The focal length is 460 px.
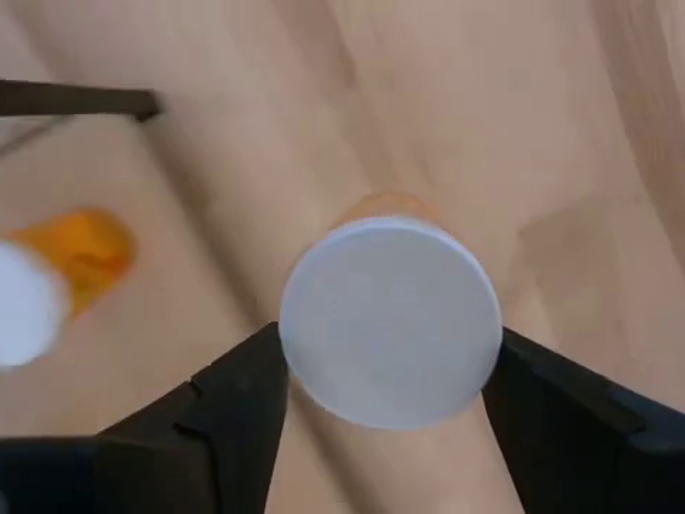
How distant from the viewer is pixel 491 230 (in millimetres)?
245

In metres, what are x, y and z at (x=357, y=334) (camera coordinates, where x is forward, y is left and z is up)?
(0.086, -0.003, -0.015)

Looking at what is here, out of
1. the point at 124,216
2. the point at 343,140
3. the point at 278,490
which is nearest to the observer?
the point at 124,216

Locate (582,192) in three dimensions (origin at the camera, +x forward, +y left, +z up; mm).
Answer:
(237, -124, 33)

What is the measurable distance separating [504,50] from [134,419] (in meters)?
0.221

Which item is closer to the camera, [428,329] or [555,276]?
[428,329]

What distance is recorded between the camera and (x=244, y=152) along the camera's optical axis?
0.237 meters

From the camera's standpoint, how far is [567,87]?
22.1cm

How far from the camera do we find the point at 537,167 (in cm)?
23.4

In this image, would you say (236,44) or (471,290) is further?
(236,44)

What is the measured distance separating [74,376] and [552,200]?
263 mm

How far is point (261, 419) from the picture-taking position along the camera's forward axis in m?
0.080

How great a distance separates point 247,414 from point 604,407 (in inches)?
2.08

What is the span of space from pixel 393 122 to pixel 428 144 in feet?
0.070

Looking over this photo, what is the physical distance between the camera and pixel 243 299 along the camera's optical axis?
26.4cm

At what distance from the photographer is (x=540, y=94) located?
222 mm

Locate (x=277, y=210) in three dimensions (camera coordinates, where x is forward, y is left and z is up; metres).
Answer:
(0.247, 0.035, 0.025)

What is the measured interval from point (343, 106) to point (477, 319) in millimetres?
168

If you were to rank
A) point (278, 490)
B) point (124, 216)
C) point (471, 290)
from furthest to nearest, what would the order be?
point (278, 490) → point (124, 216) → point (471, 290)

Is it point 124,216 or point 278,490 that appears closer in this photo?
point 124,216

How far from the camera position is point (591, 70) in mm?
218

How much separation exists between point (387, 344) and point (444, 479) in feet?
0.845

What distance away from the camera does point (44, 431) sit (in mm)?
251
